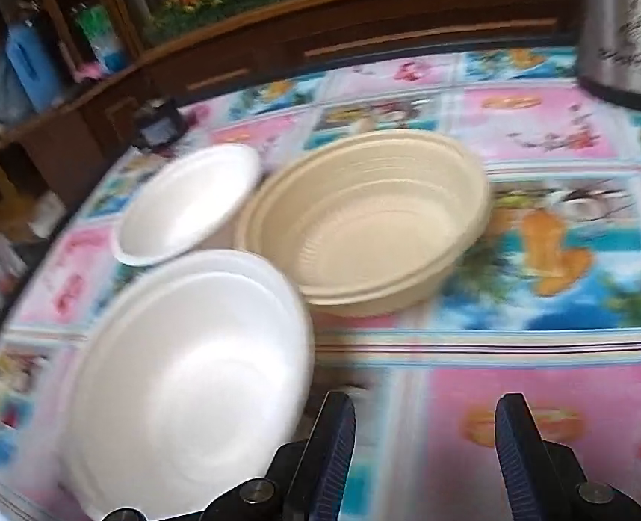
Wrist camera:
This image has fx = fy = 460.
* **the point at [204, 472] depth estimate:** 0.22 m.
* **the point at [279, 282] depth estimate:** 0.21 m.
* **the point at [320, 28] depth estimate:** 1.12 m.
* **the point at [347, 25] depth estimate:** 1.10 m.
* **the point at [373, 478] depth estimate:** 0.19 m.
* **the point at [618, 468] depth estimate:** 0.15 m.
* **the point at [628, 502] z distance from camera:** 0.06 m.
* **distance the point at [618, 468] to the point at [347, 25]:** 1.18 m.
